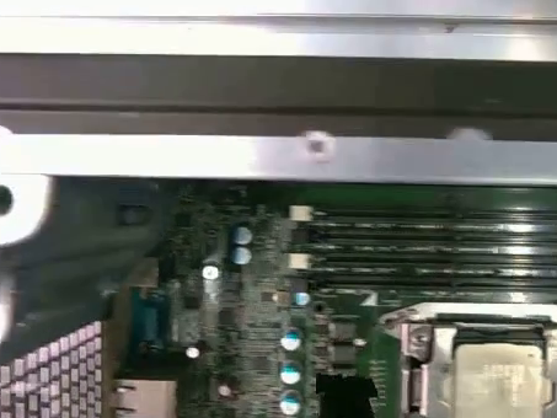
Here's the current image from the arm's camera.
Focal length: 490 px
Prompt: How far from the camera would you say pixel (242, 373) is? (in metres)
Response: 0.228

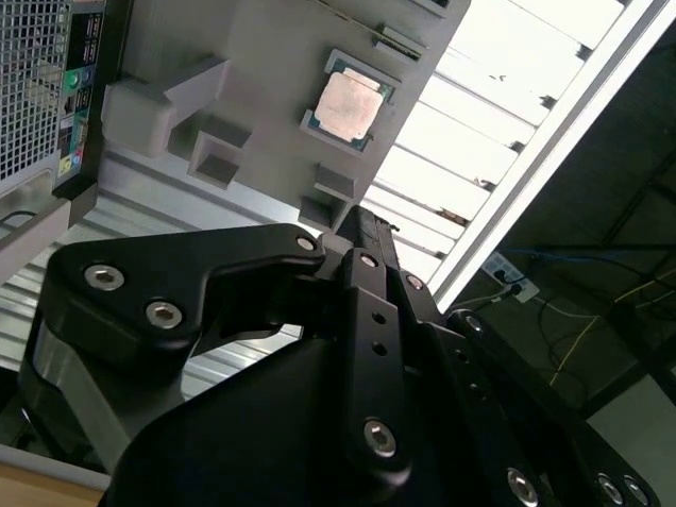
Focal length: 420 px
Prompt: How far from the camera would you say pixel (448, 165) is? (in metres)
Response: 0.358

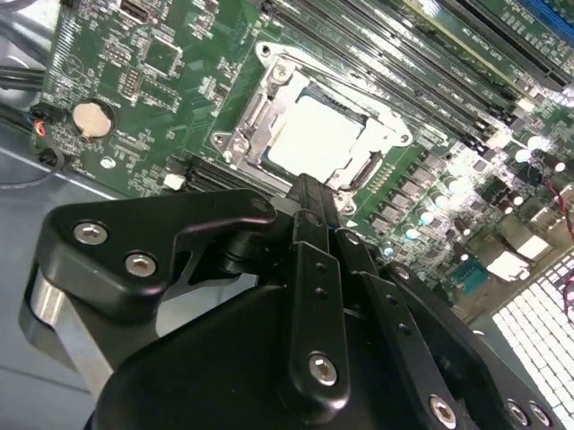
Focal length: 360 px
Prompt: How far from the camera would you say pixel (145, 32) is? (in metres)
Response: 0.181

